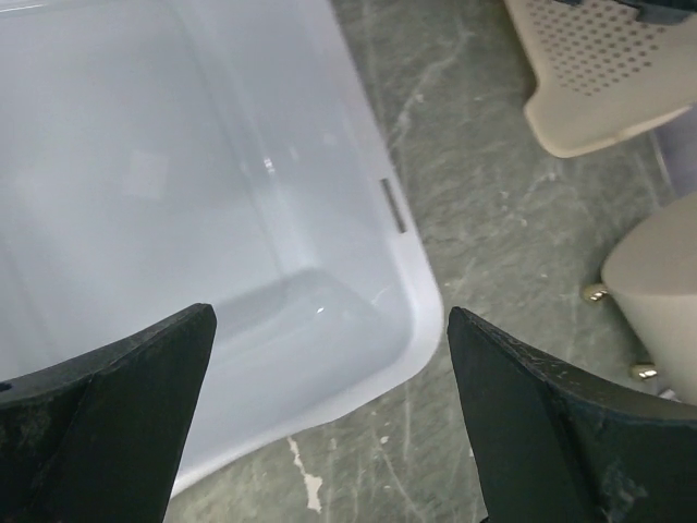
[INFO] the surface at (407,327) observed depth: 286 millimetres
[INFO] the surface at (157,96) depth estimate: 374 millimetres
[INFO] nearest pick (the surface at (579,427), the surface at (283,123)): the surface at (579,427)
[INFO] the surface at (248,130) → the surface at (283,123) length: 51 millimetres
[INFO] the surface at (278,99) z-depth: 357 millimetres
